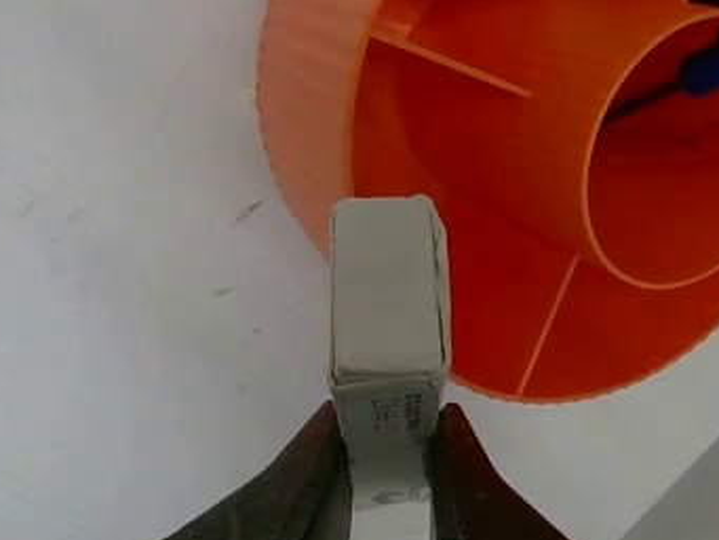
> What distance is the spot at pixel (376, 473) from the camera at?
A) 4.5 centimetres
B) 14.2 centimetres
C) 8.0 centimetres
B
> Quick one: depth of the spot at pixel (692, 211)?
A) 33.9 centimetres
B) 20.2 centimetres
B
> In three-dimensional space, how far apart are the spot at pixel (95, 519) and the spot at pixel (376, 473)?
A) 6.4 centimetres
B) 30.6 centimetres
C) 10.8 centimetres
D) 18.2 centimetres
D
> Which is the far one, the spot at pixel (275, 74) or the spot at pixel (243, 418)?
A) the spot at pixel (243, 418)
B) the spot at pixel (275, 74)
A
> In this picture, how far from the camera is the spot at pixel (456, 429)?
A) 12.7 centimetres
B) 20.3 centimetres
A
